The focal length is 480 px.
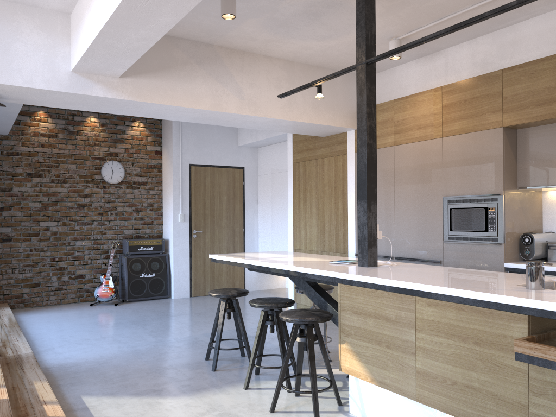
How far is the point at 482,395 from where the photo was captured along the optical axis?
2.19 meters

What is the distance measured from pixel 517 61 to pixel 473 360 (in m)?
2.88

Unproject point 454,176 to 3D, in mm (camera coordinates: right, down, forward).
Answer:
(1602, -361, 4378)

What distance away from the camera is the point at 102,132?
24.3 ft

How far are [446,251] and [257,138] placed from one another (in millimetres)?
3983

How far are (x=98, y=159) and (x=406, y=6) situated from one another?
208 inches

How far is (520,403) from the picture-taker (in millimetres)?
2042

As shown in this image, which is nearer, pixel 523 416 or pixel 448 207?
pixel 523 416

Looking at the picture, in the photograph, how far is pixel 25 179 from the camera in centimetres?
681

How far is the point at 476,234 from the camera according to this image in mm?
4190

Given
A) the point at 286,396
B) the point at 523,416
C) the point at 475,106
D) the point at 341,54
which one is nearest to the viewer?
the point at 523,416

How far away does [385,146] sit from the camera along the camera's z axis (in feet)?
16.7

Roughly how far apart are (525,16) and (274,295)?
531 centimetres

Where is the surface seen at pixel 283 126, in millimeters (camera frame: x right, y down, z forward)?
(62, -976, 5242)

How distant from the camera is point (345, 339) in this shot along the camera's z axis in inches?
117

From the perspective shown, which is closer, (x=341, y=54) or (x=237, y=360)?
(x=237, y=360)

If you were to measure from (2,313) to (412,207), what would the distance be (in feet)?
16.6

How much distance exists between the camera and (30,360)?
3929 millimetres

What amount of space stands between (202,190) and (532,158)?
505cm

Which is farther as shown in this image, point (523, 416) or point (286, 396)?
point (286, 396)

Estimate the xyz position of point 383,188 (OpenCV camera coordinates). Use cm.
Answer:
(112, -30, 512)

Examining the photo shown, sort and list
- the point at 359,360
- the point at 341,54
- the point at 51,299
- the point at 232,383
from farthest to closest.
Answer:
1. the point at 51,299
2. the point at 341,54
3. the point at 232,383
4. the point at 359,360

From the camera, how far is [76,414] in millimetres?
3091
